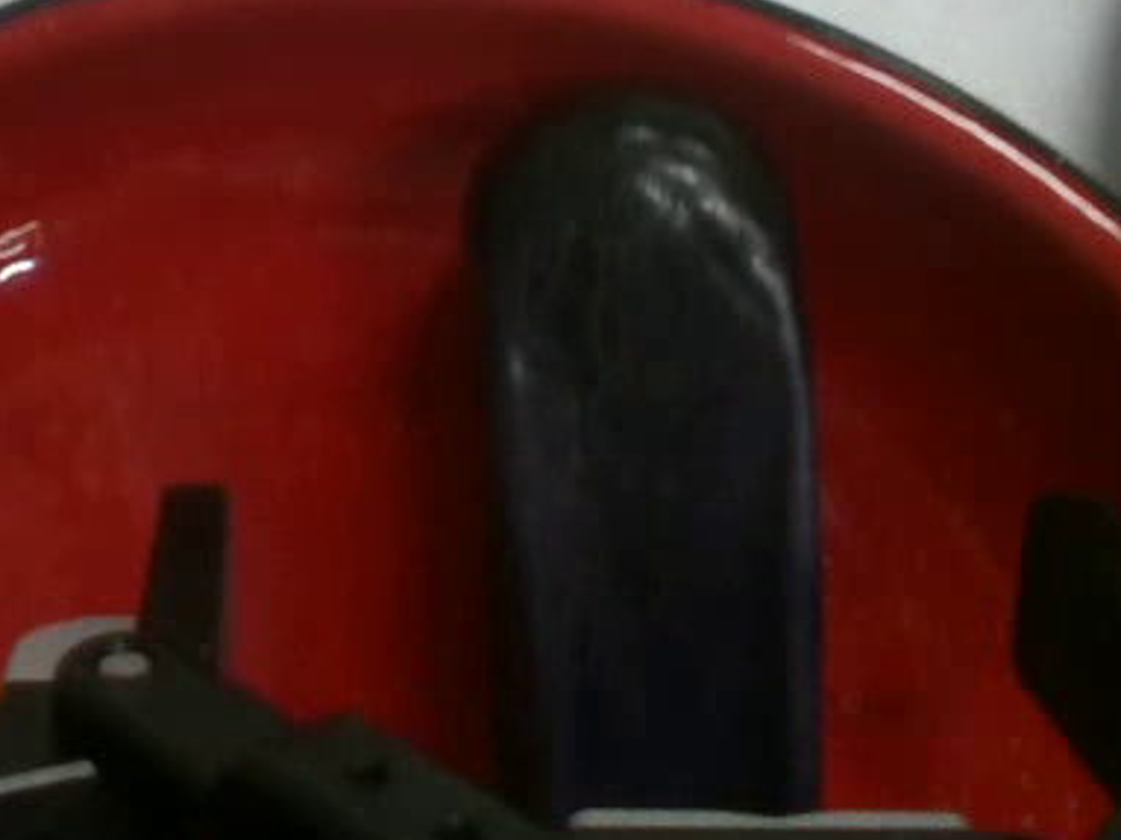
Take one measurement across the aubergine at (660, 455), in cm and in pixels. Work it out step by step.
Actual size ≈ 3.6 cm
Edges: (494, 467), (813, 445)
Apparent size = √((813 - 494)² + (467 - 445)²) = 320 px
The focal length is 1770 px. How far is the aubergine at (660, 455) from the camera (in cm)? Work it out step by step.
Distance = focal length × actual size / apparent size = 1770 × 3.6 / 320 = 19.9 cm
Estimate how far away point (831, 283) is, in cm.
23.5
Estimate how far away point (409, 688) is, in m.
0.233
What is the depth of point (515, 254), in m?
0.213
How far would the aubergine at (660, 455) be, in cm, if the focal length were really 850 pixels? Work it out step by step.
Distance = focal length × actual size / apparent size = 850 × 3.6 / 320 = 9.6 cm
